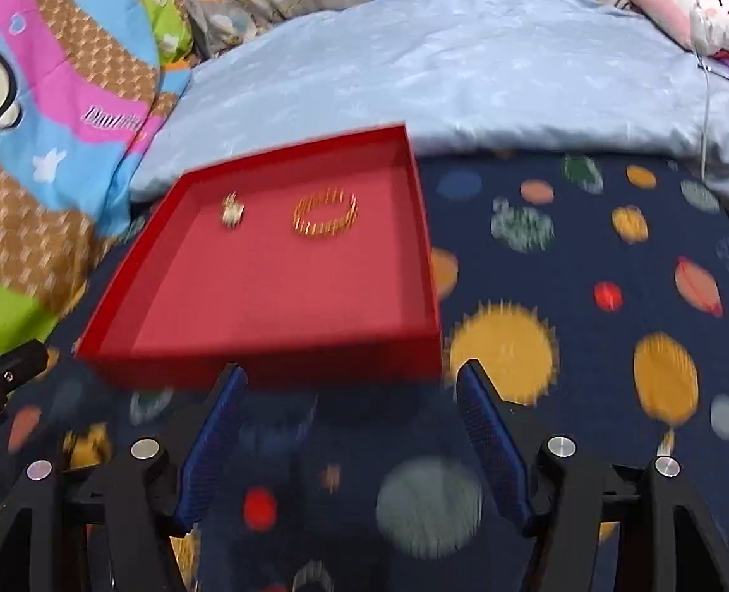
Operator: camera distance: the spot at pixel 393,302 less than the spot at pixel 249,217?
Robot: yes
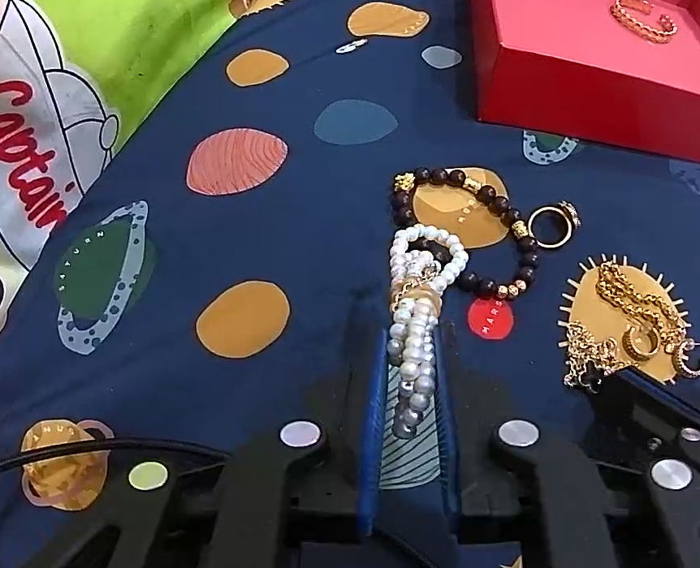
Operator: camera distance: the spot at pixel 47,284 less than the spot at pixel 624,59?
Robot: yes
